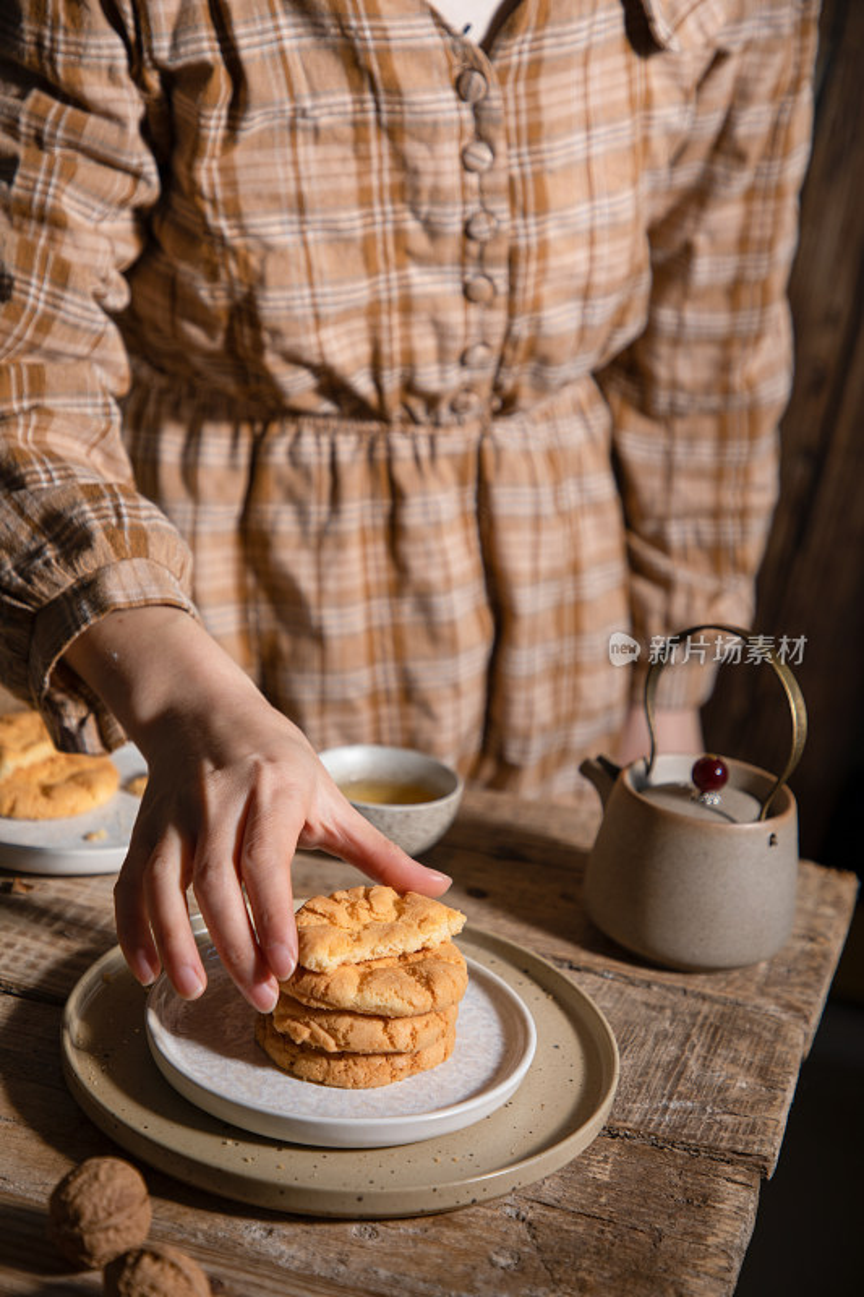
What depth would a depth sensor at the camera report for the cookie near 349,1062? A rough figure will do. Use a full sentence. The cookie near 349,1062 sits 74 cm from the camera.
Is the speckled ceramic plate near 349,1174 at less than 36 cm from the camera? no
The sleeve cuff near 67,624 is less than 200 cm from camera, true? yes
